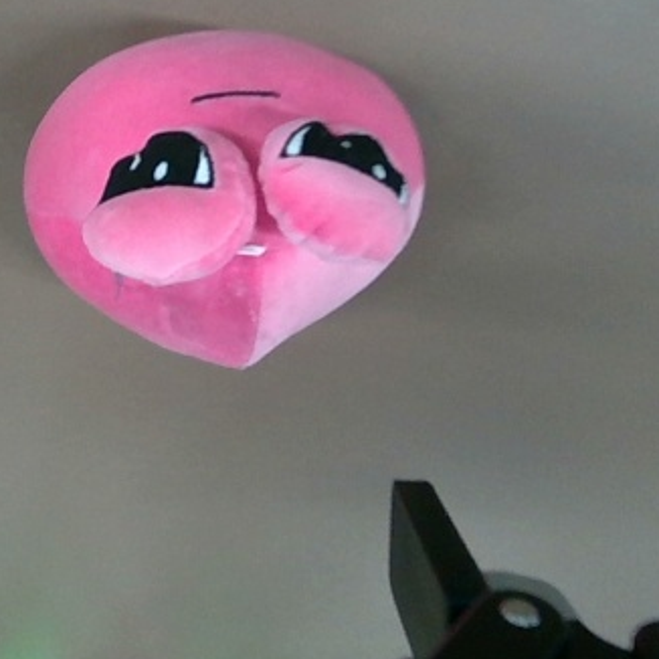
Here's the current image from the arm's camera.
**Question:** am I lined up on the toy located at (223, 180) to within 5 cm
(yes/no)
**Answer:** No.

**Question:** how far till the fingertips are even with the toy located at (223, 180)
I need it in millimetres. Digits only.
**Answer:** 100

